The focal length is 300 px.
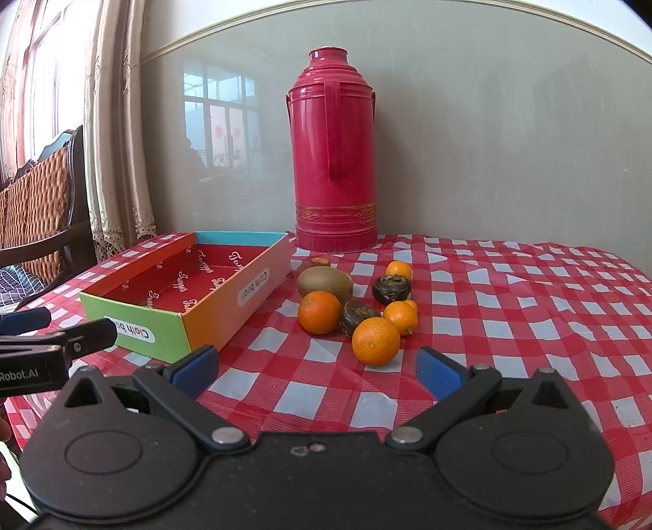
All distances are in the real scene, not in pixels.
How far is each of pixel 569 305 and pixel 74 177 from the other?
119.5cm

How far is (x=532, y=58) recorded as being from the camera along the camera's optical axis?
1.262 feet

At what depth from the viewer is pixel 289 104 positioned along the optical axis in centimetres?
47.5

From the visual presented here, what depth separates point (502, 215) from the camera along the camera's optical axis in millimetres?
535

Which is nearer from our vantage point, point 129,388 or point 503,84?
point 129,388

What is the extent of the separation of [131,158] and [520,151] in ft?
3.049

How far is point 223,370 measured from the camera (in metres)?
0.241

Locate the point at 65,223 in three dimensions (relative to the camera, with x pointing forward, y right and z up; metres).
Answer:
(0.699, -0.801, 0.165)

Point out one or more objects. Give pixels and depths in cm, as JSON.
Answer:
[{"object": "table", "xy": [530, 310], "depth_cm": 29.0}, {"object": "tall pink thermos flask", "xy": [335, 163], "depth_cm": 43.6}, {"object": "kiwi", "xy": [325, 283], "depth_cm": 30.6}]

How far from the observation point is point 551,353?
218 mm

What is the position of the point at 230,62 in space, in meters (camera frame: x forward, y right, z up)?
(0.576, -0.213, 0.514)

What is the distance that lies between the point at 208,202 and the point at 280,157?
0.760 feet

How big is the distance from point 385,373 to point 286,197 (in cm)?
51.7

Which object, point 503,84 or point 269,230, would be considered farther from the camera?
point 269,230

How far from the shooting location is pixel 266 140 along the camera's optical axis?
62.9 centimetres

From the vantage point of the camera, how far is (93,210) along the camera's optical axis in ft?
2.144

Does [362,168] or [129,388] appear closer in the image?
[129,388]

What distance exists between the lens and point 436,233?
59.3 centimetres
